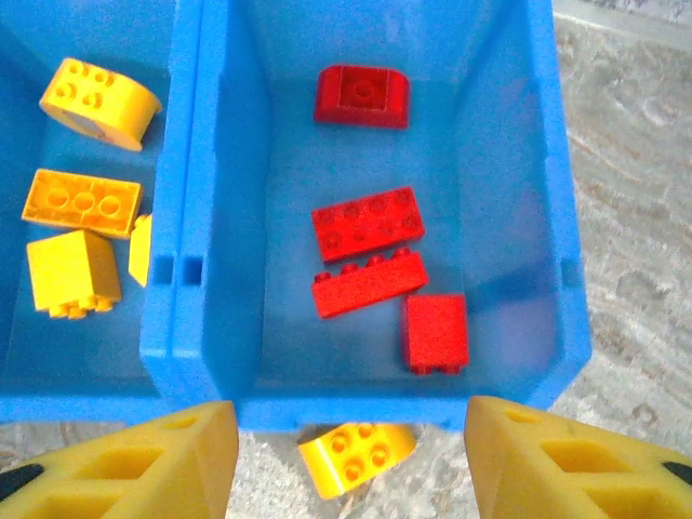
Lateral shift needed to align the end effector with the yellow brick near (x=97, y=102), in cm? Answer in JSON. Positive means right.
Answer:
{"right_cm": -14.5}
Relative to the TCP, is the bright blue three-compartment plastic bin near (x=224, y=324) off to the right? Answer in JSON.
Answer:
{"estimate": false}
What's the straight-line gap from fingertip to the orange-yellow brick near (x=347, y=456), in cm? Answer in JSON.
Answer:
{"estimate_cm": 15.4}
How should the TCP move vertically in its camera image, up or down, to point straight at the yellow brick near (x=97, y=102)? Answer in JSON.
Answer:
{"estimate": "up"}
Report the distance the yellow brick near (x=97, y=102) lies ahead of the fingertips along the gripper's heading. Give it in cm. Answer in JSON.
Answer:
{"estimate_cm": 19.0}
